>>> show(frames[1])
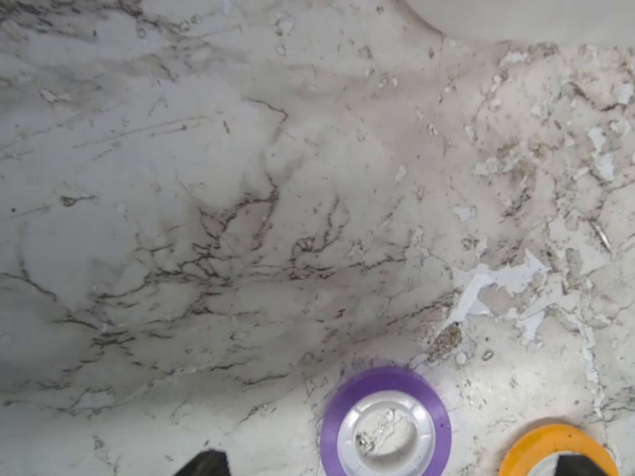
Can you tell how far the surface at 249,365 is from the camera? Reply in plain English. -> The surface at 249,365 has a depth from the camera of 16 centimeters.
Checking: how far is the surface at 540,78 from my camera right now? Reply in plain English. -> From the viewpoint of this photo, the surface at 540,78 is 14 centimeters away.
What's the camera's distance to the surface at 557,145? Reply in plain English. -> In camera coordinates, the surface at 557,145 has a depth of 14 centimeters.
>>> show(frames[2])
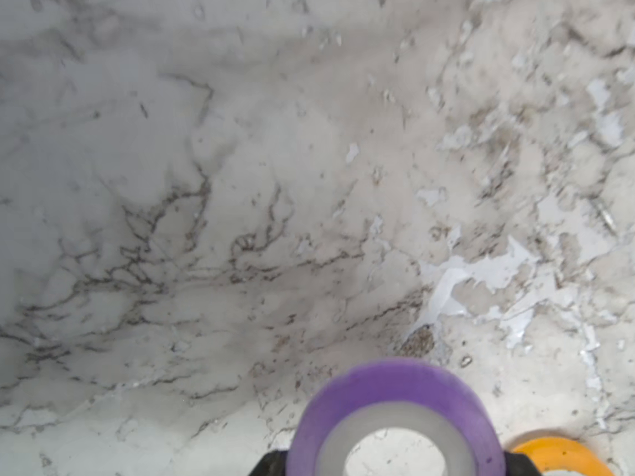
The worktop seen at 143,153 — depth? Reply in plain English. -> From where the picture was taken, the worktop seen at 143,153 is about 14 centimeters away.
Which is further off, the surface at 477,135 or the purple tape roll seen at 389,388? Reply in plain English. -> Measured from the camera, the farther of the surface at 477,135 and the purple tape roll seen at 389,388 is the surface at 477,135.
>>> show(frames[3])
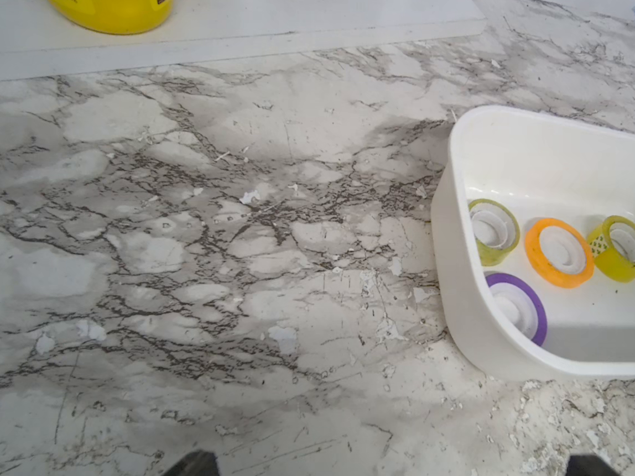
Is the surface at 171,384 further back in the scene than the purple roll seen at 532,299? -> no
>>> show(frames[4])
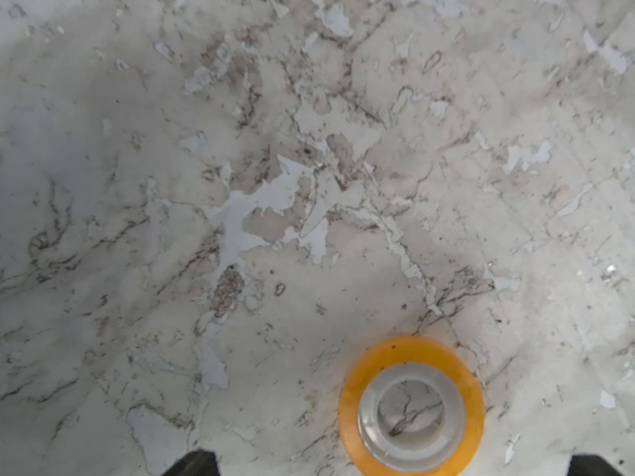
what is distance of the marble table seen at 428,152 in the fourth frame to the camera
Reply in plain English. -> The distance between the lens and the marble table seen at 428,152 in the fourth frame is 13 centimeters.
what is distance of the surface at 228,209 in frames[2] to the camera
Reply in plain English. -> Measured from the camera, the surface at 228,209 in frames[2] is 14 centimeters away.
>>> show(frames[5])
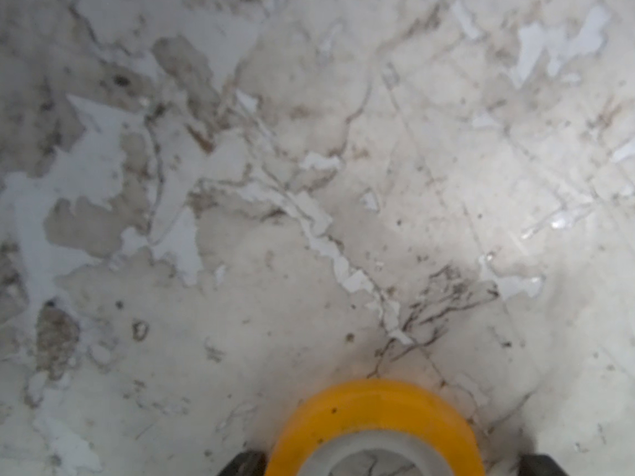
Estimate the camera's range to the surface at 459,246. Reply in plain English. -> The camera depth at the surface at 459,246 is 8 centimeters.
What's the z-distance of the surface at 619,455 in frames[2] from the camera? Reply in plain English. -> The photo places the surface at 619,455 in frames[2] at a depth of 12 centimeters.
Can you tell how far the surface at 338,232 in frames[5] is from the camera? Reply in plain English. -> The surface at 338,232 in frames[5] is at a depth of 8 centimeters.
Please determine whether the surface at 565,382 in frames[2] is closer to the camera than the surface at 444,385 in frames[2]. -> no
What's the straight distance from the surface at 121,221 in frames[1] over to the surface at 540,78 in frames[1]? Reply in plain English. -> Between the surface at 121,221 in frames[1] and the surface at 540,78 in frames[1], the distance is 17 centimeters.
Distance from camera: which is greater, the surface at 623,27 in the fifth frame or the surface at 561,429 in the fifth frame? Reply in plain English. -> Given the surface at 623,27 in the fifth frame and the surface at 561,429 in the fifth frame, the farther one from the lens is the surface at 561,429 in the fifth frame.
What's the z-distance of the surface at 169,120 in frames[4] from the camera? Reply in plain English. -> The surface at 169,120 in frames[4] appears at a camera distance of 15 centimeters.
